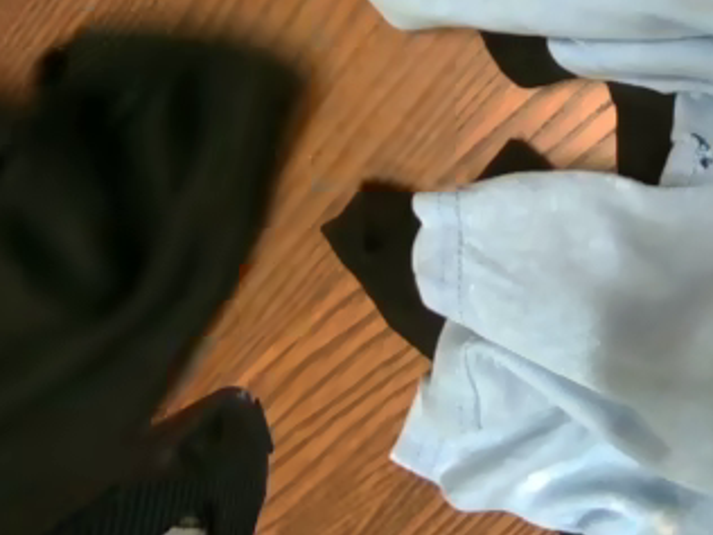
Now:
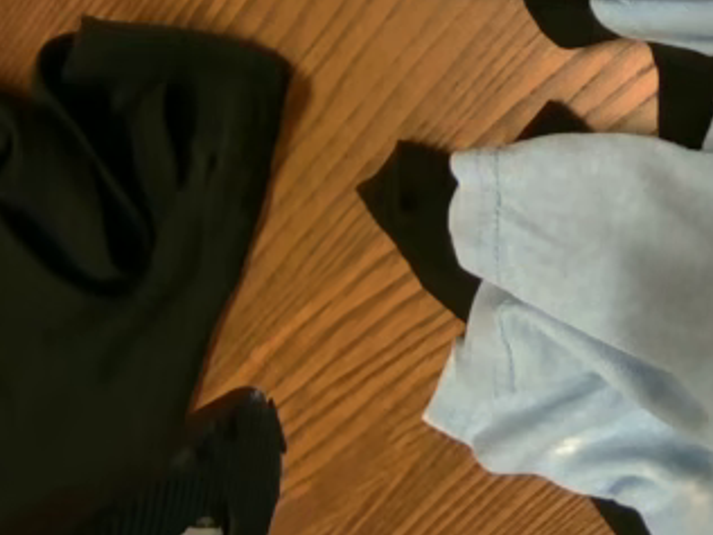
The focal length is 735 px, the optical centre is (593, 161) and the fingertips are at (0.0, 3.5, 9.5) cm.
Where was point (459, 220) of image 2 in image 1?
[422, 259]
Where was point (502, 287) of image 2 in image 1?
[465, 325]
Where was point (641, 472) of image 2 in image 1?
[609, 505]
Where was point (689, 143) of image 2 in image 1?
[646, 179]
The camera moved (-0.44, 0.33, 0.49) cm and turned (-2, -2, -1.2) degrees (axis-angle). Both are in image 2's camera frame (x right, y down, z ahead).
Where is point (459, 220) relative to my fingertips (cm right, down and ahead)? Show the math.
Match in image 1: (422, 259)
Lens distortion: small
Without the rotation = (422, 259) rotated by (2, 2, 1.2) degrees = (448, 229)
Disparity in x = 448 - 459 = -11 px
Pixels from centre = 448 - 593 = -145 px
Depth = (focal length · move right - pixels from centre · move ahead) / disparity = (735 · (-0.44) - (-145) · 0.49) / (-11) = (-323.4 - (-71.05)) / (-11) = -252.35 / (-11) = 22.9 cm
Right of the camera = (x - centre x) · depth / focal length = (459 - 593) · 22.9 / 735 = -4.2 cm
Down from the camera = (y - centre y) · depth / focal length = (220 - 161) · 22.9 / 735 = 1.8 cm
From the fingertips = (right, down, depth) - fingertips = (-4.2, 1.8, 22.9) - (0.0, 3.5, 9.5) = (-4.2, -1.7, 13.4) cm
Between the fingers? no
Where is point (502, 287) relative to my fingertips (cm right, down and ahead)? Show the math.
Match in image 1: (465, 325)
Lens distortion: small
Without the rotation = (465, 325) rotated by (2, 2, 1.2) degrees = (489, 295)
Disparity in x = 489 - 502 = -13 px
Pixels from centre = 489 - 593 = -104 px
Depth = (focal length · move right - pixels from centre · move ahead) / disparity = (735 · (-0.44) - (-104) · 0.49) / (-13) = (-323.4 - (-50.96)) / (-13) = -272.44 / (-13) = 21.0 cm
Right of the camera = (x - centre x) · depth / focal length = (502 - 593) · 21.0 / 735 = -2.6 cm
Down from the camera = (y - centre y) · depth / focal length = (287 - 161) · 21.0 / 735 = 3.6 cm
From the fingertips = (right, down, depth) - fingertips = (-2.6, 3.6, 21.0) - (0.0, 3.5, 9.5) = (-2.6, 0.1, 11.5) cm
Between the fingers? no
